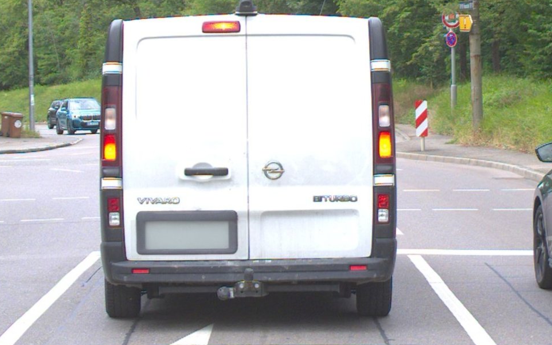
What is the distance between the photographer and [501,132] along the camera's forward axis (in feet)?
139

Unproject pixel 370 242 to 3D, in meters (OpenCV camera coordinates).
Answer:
(0.58, 0.42, 11.95)

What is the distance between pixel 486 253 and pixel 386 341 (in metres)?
6.05

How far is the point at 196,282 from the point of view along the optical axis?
11.8 m

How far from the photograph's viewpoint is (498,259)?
17.1 metres

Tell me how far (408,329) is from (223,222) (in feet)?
4.54

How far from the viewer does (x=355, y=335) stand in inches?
469

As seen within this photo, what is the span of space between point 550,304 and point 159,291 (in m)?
2.94

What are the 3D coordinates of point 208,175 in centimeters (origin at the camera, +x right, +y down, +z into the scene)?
(-40, 2, 1183)

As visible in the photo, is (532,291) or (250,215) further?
(532,291)

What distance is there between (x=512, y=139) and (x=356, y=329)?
2954 cm

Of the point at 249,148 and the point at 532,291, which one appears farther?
the point at 532,291

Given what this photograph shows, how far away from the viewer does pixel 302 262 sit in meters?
11.9

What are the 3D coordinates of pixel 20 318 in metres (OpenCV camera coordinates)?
(-1.66, 0.94, 12.82)

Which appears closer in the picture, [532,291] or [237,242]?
[237,242]

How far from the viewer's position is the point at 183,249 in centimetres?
1175

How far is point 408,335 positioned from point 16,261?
20.3 ft

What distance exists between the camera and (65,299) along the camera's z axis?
1401 centimetres

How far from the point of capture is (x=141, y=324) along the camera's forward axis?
12578mm

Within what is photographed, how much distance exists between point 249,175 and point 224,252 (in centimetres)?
49

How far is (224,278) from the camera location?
11.8m
